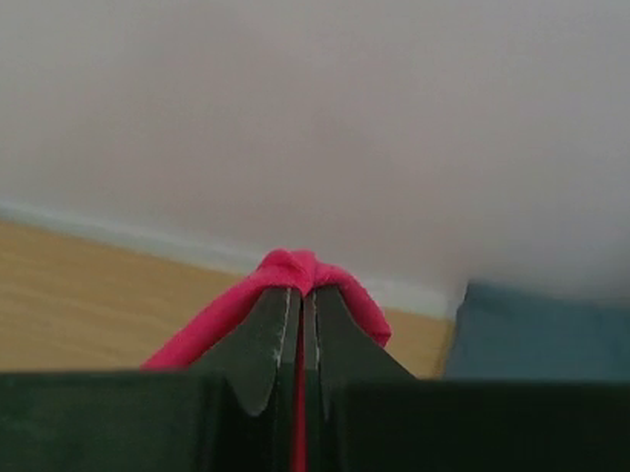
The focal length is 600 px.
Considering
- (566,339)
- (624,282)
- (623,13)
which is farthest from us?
(624,282)

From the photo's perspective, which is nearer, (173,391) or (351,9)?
(173,391)

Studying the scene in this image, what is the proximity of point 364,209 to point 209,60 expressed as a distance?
0.251 meters

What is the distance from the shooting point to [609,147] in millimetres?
582

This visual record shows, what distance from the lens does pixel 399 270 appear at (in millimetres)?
787

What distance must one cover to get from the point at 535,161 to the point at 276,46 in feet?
0.958

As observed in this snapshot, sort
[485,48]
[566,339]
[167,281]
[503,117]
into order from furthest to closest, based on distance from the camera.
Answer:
[167,281] > [566,339] > [503,117] > [485,48]

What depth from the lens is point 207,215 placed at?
820 mm

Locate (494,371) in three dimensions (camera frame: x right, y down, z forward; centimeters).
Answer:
(18.5, 14.0, 62.3)

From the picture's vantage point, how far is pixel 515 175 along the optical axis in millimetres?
636

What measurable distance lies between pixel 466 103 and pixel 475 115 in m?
0.017

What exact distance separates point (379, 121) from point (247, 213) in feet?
0.792

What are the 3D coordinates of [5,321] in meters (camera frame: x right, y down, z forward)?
(-0.404, 0.111, 0.781)

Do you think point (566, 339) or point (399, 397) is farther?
point (566, 339)

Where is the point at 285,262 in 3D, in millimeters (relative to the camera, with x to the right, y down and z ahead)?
(-7, 6, 136)

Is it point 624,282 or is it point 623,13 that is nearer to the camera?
point 623,13

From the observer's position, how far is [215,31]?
61.8 cm

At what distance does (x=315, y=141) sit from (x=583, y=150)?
0.282 m

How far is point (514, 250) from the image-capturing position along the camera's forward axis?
0.708m

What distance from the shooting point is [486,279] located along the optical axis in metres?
0.755

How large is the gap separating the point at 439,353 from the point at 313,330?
669 millimetres

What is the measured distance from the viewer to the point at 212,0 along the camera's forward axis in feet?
1.947

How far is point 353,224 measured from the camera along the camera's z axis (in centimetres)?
75.3
